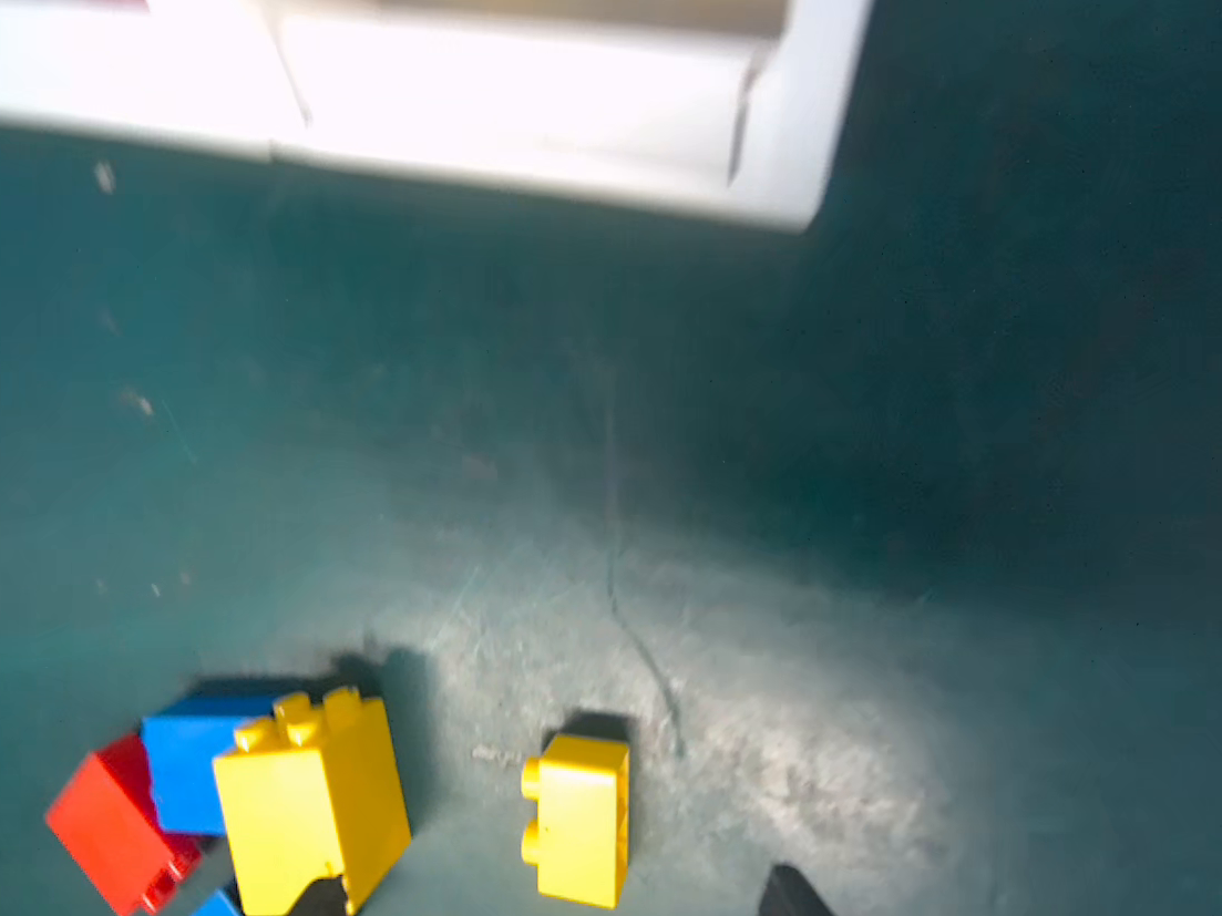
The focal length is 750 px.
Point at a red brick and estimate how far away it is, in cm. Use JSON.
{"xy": [114, 832], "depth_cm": 21.9}
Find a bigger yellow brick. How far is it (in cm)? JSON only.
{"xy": [308, 819], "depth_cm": 18.0}
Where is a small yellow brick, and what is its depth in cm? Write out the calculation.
Pixel: (581, 819)
Opposite edges: (532, 821), (628, 823)
Size in pixels = sqrt((628 - 532)^2 + (823 - 821)^2) = 96 px
True size ≈ 2.3 cm
Distance from the camera = focal length * true size / size in pixels = 750 * 2.3 / 96 = 18.0 cm
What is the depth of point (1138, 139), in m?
0.143
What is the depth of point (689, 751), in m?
0.182
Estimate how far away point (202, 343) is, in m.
0.210
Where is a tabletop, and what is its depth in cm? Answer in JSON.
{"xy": [965, 566], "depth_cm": 16.0}
